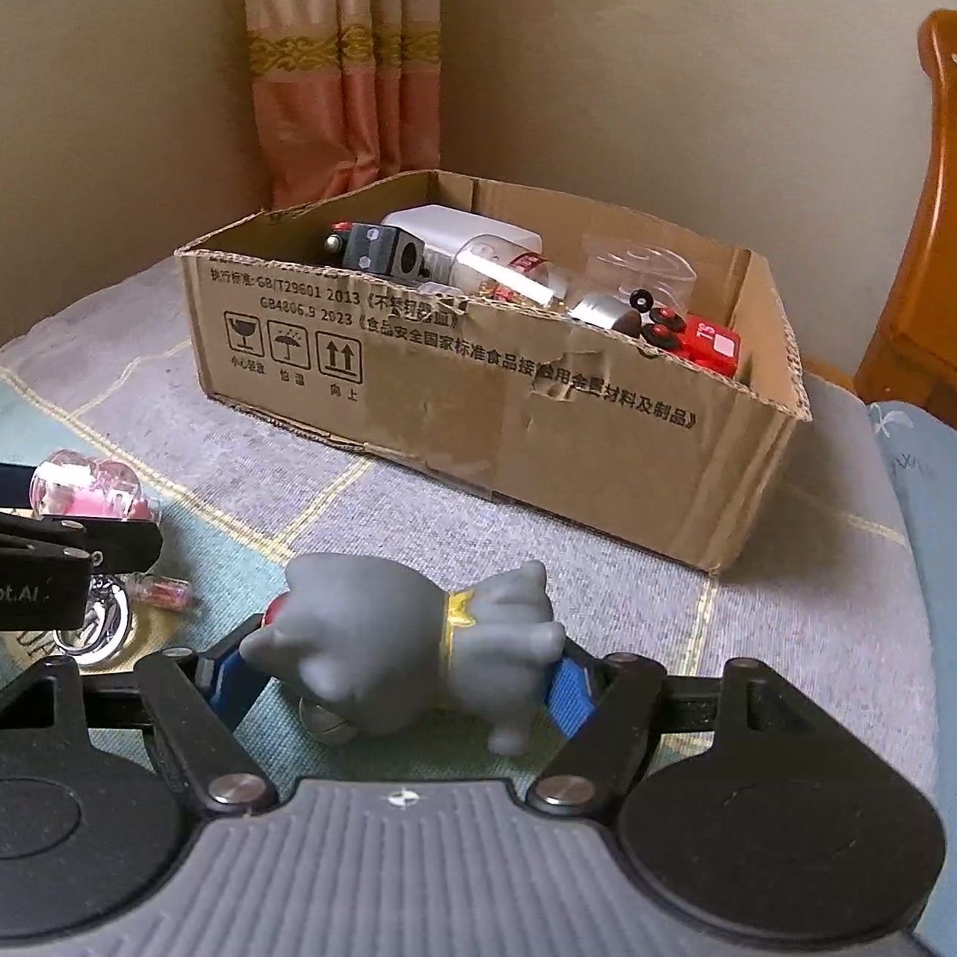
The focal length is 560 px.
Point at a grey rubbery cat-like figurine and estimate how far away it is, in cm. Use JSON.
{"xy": [374, 648], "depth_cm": 11.2}
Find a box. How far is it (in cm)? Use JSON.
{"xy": [561, 415], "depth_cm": 17.7}
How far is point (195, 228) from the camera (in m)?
0.643
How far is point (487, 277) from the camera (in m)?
0.251
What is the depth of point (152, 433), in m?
0.246
